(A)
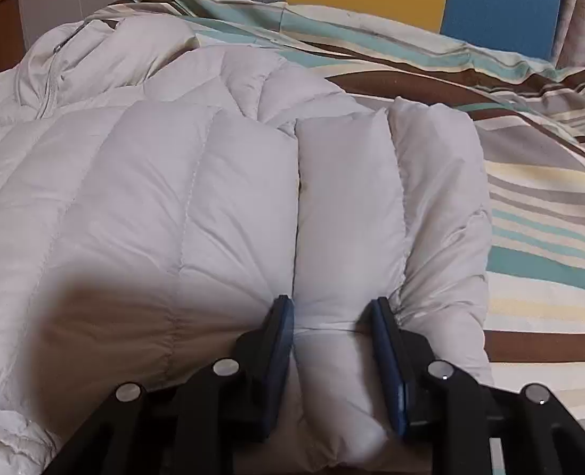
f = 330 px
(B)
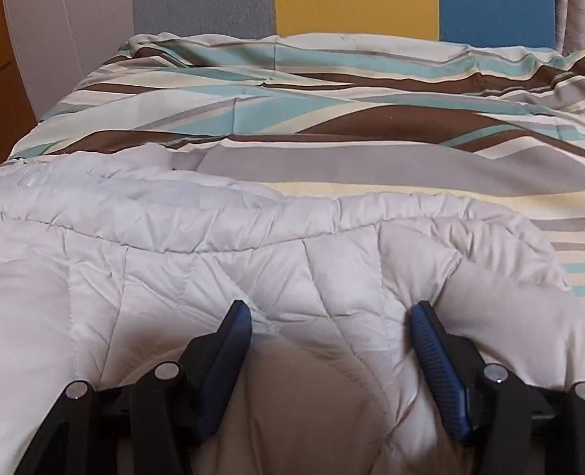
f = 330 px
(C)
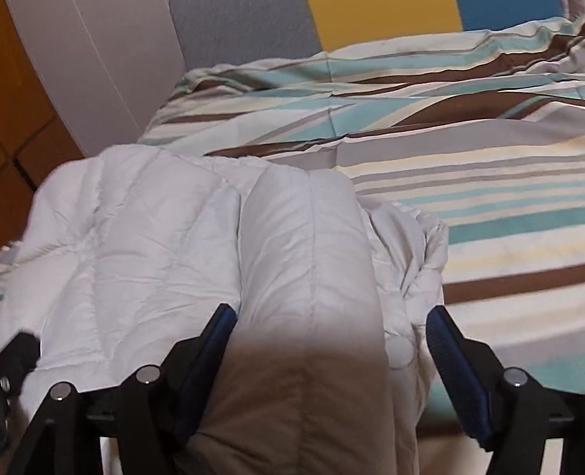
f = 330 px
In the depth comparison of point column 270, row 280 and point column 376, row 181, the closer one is point column 270, row 280.
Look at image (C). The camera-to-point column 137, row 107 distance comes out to 1.267 meters.
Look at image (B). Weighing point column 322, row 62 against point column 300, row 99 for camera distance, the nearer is point column 300, row 99.
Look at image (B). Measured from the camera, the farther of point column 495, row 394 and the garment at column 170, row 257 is the garment at column 170, row 257.
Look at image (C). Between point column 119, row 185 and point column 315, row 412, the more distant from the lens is point column 119, row 185.
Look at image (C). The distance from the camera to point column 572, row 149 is 0.217 meters.
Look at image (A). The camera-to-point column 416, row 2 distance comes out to 0.597 meters.
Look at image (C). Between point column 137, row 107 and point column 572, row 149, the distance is 1.503 meters.
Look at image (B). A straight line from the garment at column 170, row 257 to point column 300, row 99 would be 0.250 meters long.
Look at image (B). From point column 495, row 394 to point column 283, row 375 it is 0.060 meters.
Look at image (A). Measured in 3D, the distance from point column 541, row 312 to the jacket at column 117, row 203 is 0.201 meters.
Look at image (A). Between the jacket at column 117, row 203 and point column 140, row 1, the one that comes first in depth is the jacket at column 117, row 203.
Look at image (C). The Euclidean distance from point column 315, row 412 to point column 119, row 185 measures 0.170 meters.
